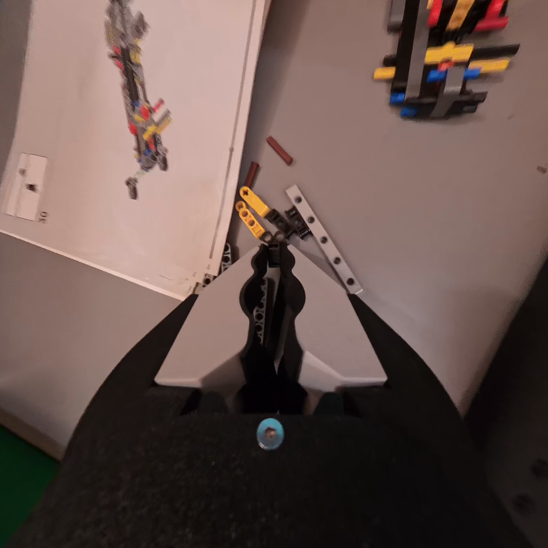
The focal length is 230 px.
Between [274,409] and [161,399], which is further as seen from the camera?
[274,409]

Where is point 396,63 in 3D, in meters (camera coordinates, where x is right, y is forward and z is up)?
(0.077, 0.144, 0.131)

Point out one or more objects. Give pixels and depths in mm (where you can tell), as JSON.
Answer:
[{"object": "long light-grey beam", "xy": [322, 238], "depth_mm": 158}, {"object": "open instruction booklet", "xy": [183, 89], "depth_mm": 162}, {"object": "grey holed beam", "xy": [263, 309]}]

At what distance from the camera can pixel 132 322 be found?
183mm

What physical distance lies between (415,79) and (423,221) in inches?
3.38

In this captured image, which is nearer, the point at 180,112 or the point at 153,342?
the point at 153,342

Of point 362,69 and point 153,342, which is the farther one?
point 362,69

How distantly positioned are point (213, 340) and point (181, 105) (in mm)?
173

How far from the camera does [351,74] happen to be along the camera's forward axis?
155 mm

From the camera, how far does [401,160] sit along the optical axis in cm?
15.1

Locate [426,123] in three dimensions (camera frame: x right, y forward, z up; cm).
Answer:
(9.8, 14.8, 9.7)

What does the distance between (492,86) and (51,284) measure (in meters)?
0.35

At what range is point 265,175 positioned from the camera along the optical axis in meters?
0.17

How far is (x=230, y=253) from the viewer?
6.48 inches

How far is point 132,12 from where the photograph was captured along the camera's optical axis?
0.548ft

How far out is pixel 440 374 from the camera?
0.15 metres

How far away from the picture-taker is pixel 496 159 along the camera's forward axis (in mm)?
142

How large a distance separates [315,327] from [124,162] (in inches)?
7.65
